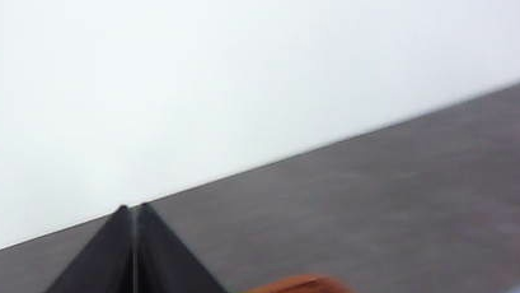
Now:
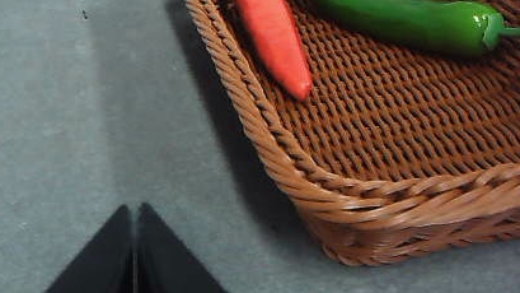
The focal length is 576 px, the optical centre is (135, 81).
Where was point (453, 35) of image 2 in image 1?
out of view
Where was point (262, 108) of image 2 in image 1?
out of view
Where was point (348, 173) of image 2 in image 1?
out of view
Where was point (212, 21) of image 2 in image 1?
out of view
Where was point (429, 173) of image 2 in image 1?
out of view
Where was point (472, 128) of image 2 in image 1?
out of view
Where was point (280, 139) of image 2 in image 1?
out of view
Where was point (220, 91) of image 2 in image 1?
out of view
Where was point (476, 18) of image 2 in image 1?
out of view
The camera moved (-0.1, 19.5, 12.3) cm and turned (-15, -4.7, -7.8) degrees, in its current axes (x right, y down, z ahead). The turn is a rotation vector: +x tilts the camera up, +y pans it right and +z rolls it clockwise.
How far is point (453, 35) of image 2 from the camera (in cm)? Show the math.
Same point in image 1: out of view, so can't triangulate
Depth by eye ≈ 32.8 cm
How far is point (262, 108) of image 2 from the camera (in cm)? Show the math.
Same point in image 1: out of view, so can't triangulate
Depth by eye ≈ 24.2 cm
